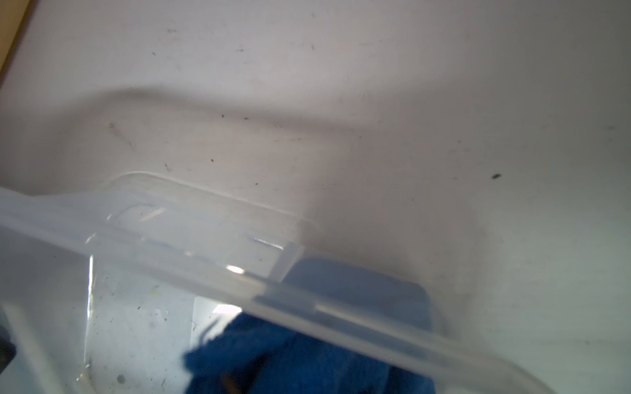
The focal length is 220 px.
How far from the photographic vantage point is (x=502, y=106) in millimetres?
85

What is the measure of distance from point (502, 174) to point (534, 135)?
1.7cm

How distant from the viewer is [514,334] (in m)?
0.094

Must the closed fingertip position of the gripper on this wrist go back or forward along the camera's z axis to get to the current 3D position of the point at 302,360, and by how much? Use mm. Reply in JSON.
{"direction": "back", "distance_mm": 28}

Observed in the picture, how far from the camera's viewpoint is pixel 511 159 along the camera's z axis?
0.086 metres

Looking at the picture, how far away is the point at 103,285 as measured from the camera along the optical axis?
111 mm

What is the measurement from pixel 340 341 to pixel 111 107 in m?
0.134

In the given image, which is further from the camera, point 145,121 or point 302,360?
point 145,121

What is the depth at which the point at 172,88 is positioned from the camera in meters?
0.095

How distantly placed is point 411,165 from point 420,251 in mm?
34

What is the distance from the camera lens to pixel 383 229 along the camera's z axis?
0.095 m

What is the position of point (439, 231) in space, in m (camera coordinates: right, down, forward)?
(0.051, 0.014, 0.092)

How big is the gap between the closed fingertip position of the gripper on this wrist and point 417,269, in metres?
0.048

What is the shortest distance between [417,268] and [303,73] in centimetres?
9.0

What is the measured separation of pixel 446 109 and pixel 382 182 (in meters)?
0.035

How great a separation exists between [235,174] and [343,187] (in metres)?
0.048

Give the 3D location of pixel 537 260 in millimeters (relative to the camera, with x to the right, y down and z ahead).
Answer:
(89, 25, 89)

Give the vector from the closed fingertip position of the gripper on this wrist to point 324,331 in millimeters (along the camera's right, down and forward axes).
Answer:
(2, -4, -14)

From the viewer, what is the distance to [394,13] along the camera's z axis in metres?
0.084

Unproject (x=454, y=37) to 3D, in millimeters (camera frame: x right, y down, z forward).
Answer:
(52, -55, 83)

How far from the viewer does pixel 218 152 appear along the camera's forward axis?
0.097m

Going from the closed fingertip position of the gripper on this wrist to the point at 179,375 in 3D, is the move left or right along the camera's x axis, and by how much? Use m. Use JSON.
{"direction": "left", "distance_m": 0.071}

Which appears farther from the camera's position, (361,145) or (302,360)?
(361,145)

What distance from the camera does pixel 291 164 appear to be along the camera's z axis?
3.74 inches
